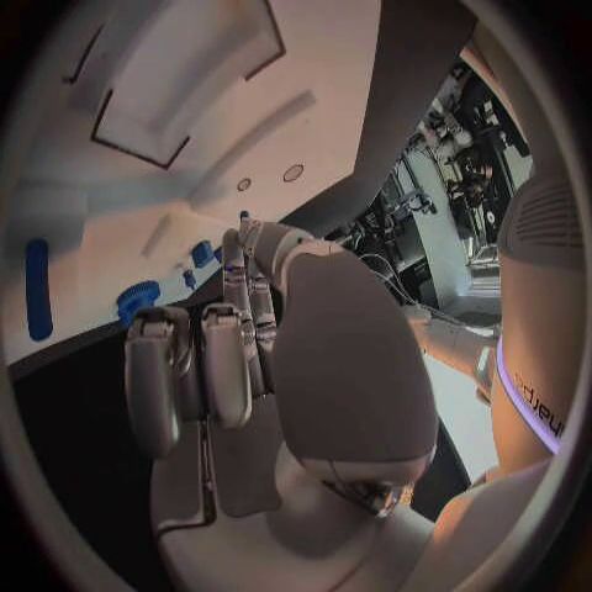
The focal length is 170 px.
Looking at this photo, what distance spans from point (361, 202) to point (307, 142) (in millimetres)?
397

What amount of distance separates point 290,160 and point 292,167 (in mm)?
11

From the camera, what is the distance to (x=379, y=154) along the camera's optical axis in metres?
0.203

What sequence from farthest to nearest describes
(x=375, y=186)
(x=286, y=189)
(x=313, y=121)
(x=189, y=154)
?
(x=375, y=186)
(x=286, y=189)
(x=313, y=121)
(x=189, y=154)

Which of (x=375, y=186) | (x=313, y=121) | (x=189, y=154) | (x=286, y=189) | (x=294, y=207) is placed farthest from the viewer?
(x=375, y=186)

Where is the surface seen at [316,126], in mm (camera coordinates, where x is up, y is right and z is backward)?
(108, 20, -107)

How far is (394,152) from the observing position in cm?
21.1

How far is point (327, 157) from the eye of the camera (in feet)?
0.511

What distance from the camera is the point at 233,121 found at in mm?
73

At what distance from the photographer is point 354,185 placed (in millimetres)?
283

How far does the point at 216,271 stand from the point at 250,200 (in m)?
0.194

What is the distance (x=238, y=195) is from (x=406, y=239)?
163.0cm

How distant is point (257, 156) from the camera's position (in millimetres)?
105

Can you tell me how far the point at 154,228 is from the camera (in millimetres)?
106

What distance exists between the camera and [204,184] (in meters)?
0.104

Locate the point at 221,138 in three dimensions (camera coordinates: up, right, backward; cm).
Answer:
(7.6, -4.3, -7.9)

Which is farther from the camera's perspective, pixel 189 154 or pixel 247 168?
pixel 247 168

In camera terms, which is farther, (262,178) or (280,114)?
(262,178)

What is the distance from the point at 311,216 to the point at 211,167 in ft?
0.845

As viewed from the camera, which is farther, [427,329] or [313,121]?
[427,329]

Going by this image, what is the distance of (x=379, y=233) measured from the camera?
60.2 centimetres

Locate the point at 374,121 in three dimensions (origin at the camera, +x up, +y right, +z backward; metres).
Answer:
(0.146, 0.086, -0.126)

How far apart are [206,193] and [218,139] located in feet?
0.138
